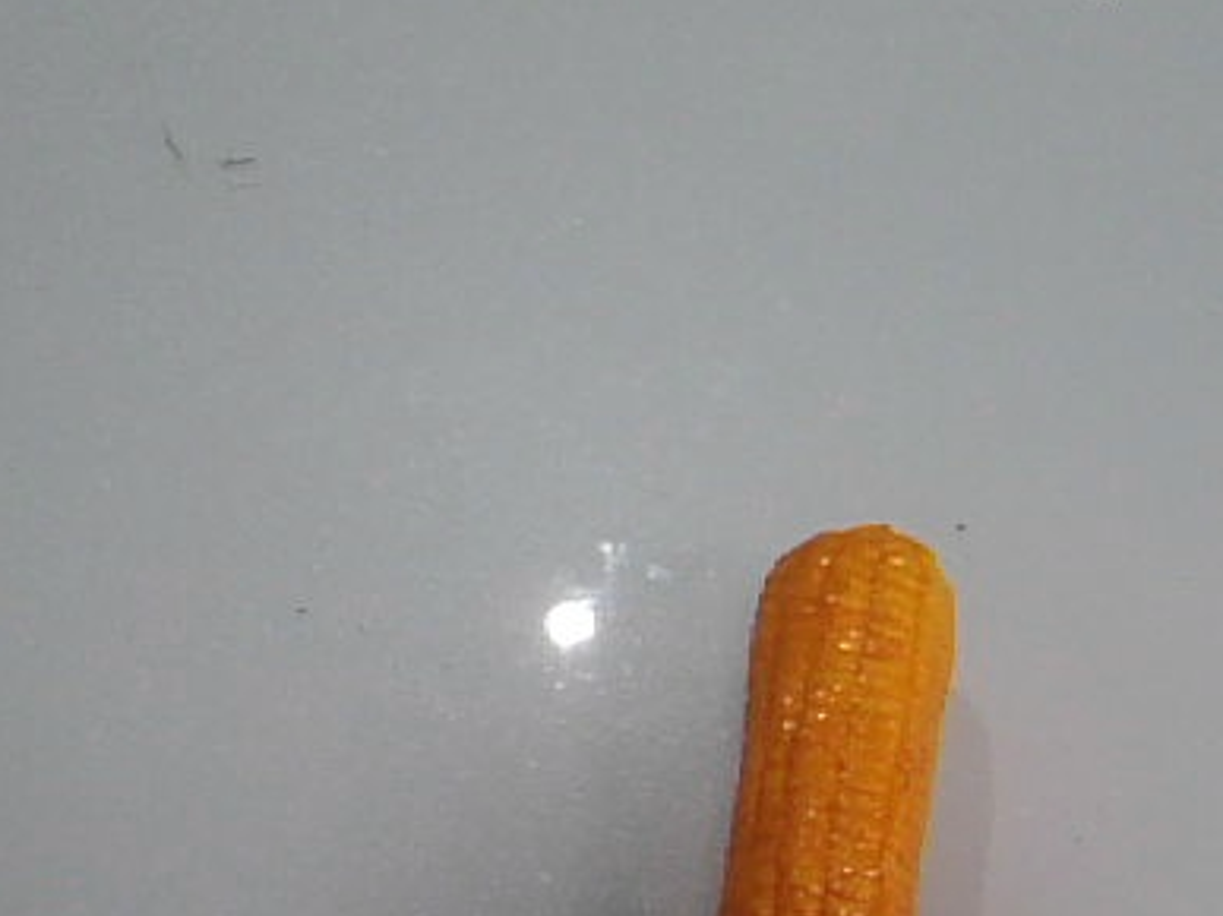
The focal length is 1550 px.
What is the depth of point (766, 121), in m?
0.46
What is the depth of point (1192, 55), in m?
0.47
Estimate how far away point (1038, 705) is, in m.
0.36
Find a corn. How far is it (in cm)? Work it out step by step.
Position in the image: (854, 633)
Edges: (735, 833), (916, 856)
Span in the image = √((916 − 735)² + (856 − 833)²) = 182 px
Physical span ≈ 3.7 cm
Distance = focal length × physical span ÷ span in the image = 1550 × 3.7 ÷ 182 = 31.5 cm
